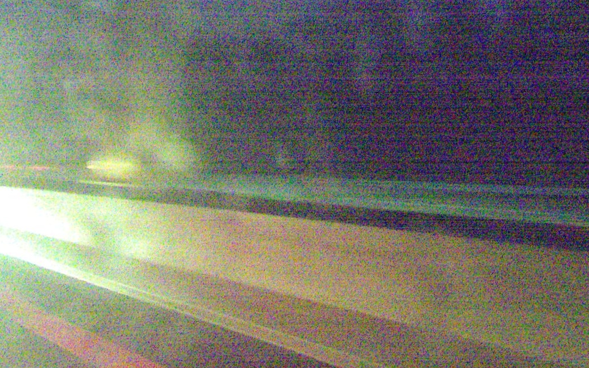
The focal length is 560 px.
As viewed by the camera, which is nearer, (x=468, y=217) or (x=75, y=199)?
(x=468, y=217)

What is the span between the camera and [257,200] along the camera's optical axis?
6.85 m

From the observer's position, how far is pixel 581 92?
48.1 metres

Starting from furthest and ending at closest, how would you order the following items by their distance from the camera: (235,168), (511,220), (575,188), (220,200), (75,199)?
(235,168), (575,188), (75,199), (220,200), (511,220)

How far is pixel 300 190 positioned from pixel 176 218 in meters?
47.6

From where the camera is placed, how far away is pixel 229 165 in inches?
2947

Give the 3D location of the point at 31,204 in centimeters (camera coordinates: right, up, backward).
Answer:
(-373, -26, -844)

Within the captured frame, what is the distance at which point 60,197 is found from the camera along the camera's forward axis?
25.5 ft

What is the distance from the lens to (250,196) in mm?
6860

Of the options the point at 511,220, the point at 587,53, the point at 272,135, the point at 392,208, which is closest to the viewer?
the point at 272,135

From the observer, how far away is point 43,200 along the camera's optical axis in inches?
316

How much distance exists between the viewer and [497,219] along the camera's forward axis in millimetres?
5159

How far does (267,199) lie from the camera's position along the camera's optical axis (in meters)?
7.16

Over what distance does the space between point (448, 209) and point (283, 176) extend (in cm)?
239

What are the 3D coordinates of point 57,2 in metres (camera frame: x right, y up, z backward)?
(-0.65, 0.49, -1.58)

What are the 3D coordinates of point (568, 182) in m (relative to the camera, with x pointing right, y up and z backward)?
(10.45, 0.02, -20.37)

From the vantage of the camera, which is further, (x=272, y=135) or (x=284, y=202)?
(x=284, y=202)

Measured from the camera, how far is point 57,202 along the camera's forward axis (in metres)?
7.77

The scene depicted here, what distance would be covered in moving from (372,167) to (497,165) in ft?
91.9

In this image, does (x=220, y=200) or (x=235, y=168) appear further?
(x=235, y=168)

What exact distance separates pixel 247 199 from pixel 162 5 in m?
4.84

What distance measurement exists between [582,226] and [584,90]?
165 feet

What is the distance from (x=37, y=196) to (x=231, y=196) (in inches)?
131
